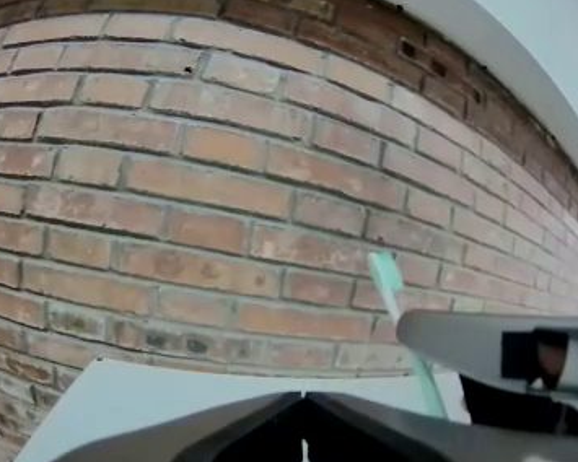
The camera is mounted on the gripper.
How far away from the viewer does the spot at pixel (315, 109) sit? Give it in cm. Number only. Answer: 35.7
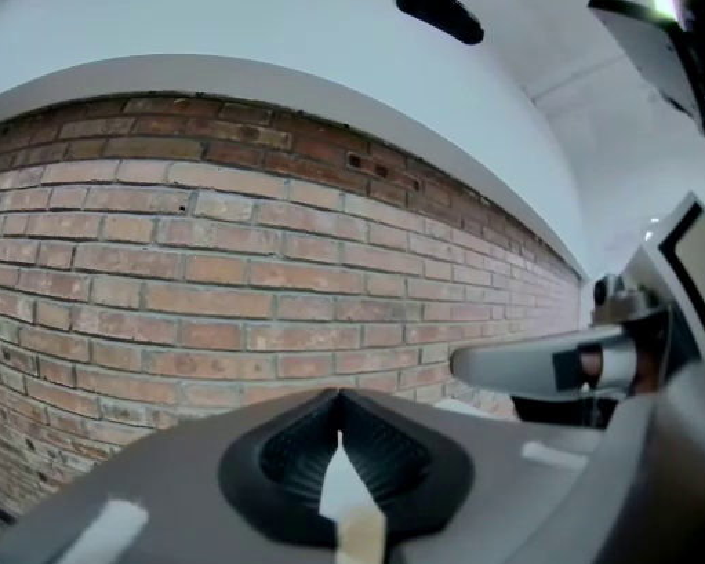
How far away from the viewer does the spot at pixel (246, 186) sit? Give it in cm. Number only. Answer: 34.4
